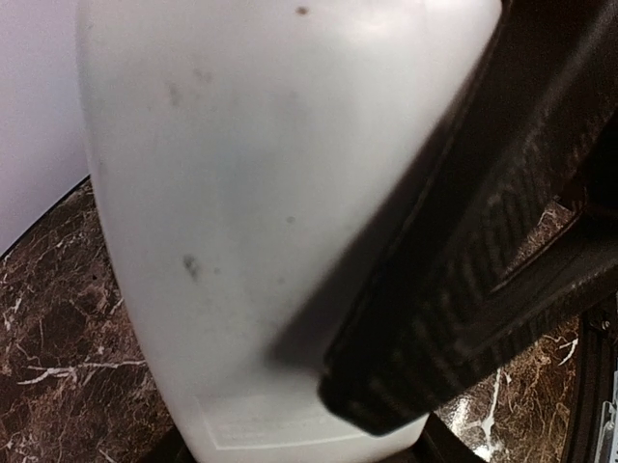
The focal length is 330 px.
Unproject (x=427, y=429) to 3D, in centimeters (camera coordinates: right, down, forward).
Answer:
(3.5, 5.4, 7.6)

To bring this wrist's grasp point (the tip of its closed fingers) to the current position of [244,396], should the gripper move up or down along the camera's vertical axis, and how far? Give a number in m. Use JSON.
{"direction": "up", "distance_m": 0.023}

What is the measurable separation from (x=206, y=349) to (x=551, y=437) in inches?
15.28

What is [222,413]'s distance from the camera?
2.28 inches

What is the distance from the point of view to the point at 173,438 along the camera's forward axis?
0.073 meters

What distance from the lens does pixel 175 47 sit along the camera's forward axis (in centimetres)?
3.5

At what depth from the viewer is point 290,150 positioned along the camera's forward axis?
4.1cm

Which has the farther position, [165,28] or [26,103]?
[26,103]

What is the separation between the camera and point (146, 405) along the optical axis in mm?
248

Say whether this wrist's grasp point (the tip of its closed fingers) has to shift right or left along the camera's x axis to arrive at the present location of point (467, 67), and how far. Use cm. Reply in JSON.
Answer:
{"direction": "right", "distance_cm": 2.1}

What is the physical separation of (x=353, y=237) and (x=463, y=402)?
1.022ft

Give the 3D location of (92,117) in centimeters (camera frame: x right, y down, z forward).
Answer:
(-2.9, -1.6, 3.7)

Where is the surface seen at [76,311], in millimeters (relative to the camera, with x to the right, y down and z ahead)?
(-242, 85, 296)

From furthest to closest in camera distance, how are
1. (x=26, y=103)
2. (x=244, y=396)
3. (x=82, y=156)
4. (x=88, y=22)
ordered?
(x=82, y=156)
(x=26, y=103)
(x=244, y=396)
(x=88, y=22)

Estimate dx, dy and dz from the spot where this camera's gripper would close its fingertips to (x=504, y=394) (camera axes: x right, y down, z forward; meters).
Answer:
(0.207, 0.112, 0.176)

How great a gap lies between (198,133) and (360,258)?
1.11 inches

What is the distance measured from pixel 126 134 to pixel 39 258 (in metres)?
0.428

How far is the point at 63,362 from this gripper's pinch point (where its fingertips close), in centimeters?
30.5

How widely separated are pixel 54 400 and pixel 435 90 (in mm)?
371

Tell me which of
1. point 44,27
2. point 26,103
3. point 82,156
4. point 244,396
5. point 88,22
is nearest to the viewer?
point 88,22

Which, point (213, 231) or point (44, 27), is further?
point (44, 27)

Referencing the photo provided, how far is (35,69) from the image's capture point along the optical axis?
29.1cm

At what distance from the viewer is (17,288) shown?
300 millimetres

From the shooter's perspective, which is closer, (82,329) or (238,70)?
(238,70)

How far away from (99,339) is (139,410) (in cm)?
8.6

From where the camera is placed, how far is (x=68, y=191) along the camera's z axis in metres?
0.420

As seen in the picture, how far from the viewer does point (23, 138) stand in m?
0.319
